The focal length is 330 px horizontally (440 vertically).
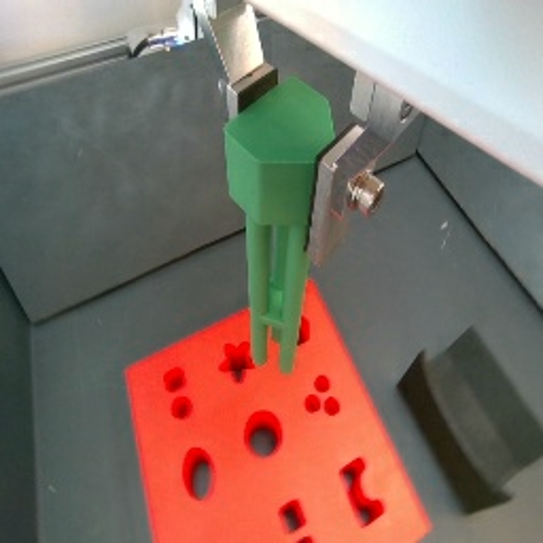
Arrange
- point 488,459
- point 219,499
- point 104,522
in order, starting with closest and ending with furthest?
point 219,499, point 104,522, point 488,459

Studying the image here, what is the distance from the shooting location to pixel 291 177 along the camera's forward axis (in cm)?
11.9

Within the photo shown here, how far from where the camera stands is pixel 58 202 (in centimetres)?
42.2

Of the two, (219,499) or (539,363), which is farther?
(539,363)

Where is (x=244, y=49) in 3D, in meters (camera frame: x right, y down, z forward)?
(-0.008, -0.063, 0.125)

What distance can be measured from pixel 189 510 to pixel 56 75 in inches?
30.24

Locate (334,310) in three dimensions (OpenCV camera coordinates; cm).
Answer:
(9.4, 3.8, 45.4)

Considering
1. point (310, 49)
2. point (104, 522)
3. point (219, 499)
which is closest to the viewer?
point (219, 499)

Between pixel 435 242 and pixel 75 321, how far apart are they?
0.528m

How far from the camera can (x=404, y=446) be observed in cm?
37.7

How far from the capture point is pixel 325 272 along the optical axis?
1.577 feet

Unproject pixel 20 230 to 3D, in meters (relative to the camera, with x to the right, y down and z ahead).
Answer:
(-0.308, -0.041, 0.413)

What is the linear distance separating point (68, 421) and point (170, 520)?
172 mm

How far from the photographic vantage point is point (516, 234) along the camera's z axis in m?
0.469

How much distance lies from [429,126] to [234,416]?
49.0 centimetres

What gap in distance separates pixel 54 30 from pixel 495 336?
0.942 m

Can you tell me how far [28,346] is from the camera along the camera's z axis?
0.421 meters

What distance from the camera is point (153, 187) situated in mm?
456

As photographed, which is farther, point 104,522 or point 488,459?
point 488,459

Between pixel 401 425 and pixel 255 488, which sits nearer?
pixel 255 488

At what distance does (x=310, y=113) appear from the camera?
12.9 cm

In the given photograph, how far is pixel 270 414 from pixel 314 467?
0.058m

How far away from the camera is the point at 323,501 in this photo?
307 millimetres
